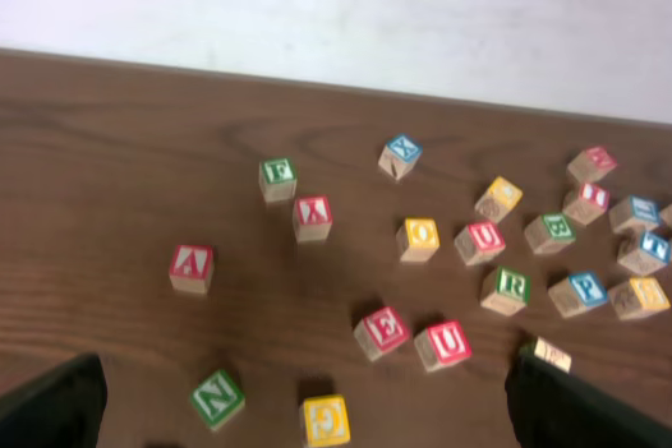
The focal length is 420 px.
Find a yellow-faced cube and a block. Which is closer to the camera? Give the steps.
Yellow-faced cube: pixel (418, 236), depth ≈ 38.3 cm
Block: pixel (216, 400), depth ≈ 29.1 cm
Depths: 29.1 < 38.3
Closer: block
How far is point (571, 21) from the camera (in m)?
0.45
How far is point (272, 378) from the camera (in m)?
0.33
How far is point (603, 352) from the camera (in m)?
0.38
